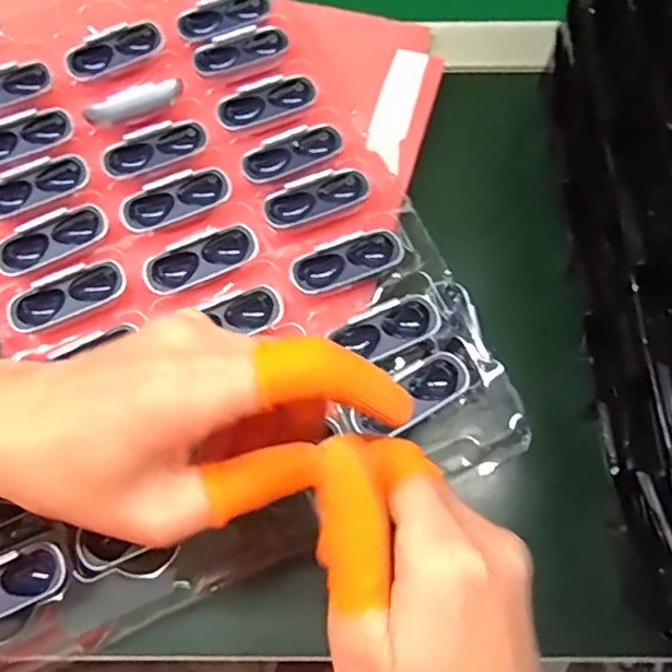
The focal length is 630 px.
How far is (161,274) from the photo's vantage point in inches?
13.02

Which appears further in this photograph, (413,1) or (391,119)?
(413,1)

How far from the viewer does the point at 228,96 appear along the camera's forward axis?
36.5cm

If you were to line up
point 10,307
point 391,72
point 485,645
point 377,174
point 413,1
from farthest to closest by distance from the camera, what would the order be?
point 413,1 > point 391,72 > point 377,174 > point 10,307 > point 485,645

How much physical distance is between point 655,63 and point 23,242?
1.027 feet

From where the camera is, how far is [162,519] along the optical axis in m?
0.189

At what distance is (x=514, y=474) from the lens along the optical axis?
1.168 feet

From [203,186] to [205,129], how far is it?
0.035m

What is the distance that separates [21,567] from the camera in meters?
0.293

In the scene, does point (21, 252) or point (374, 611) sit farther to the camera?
point (21, 252)

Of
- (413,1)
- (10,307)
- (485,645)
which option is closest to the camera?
(485,645)

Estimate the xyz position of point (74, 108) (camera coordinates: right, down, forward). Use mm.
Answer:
(-154, -134, 367)

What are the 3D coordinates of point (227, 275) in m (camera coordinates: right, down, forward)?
(-0.057, -0.031, 0.329)

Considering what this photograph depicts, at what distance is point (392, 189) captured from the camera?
13.99 inches

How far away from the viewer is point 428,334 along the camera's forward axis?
322 mm

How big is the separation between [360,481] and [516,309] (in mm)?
221

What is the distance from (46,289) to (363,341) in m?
0.166

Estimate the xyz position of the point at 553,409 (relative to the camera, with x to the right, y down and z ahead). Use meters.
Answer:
(0.119, 0.040, 0.349)

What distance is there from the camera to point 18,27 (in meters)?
0.377

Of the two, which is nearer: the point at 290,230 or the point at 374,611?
the point at 374,611

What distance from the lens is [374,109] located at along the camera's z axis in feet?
1.257

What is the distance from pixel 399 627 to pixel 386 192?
239 millimetres

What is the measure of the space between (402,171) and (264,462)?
227 millimetres
